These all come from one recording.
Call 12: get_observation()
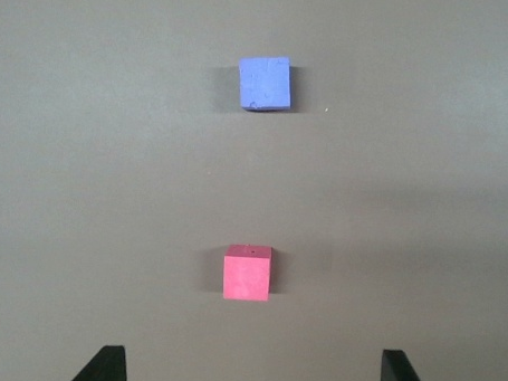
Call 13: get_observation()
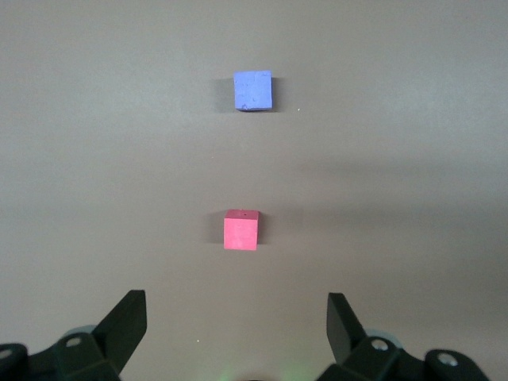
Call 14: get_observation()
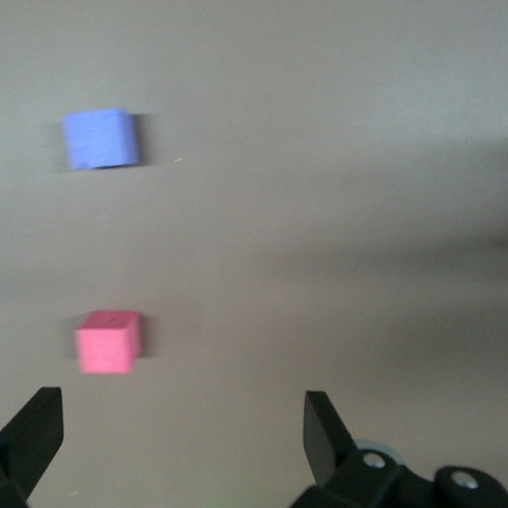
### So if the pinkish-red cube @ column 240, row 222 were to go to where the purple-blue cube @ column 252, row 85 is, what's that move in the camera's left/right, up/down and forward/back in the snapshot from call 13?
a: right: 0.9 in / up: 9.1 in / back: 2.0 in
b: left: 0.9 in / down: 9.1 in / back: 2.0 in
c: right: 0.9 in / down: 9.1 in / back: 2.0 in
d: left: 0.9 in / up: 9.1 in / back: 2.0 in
a

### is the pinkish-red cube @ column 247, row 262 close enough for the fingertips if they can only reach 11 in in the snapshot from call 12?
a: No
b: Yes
a

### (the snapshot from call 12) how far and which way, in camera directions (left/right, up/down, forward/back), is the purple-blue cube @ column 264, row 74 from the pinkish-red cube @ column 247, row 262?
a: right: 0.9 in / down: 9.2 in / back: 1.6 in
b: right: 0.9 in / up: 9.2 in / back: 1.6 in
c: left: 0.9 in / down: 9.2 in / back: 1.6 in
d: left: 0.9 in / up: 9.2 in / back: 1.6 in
b

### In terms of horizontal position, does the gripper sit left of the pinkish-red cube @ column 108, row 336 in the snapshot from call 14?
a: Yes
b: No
b

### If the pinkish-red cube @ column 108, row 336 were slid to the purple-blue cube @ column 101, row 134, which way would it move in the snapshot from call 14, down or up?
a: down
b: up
b

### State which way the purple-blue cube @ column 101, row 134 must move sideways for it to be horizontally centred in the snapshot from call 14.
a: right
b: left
a

